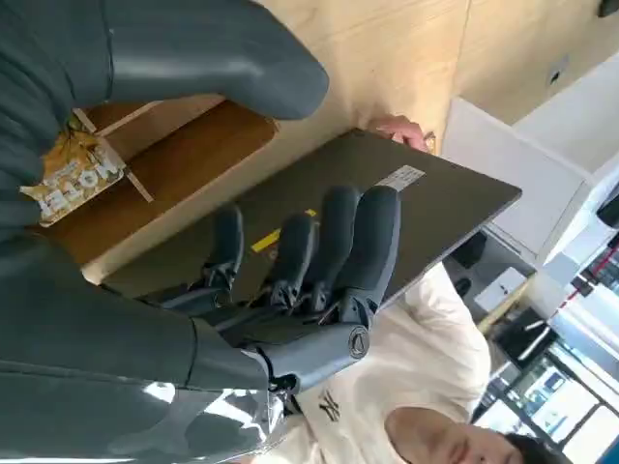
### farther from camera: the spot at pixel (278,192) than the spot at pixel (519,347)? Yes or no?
no

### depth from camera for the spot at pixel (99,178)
0.25 m

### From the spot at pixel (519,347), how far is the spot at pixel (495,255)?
0.71 m

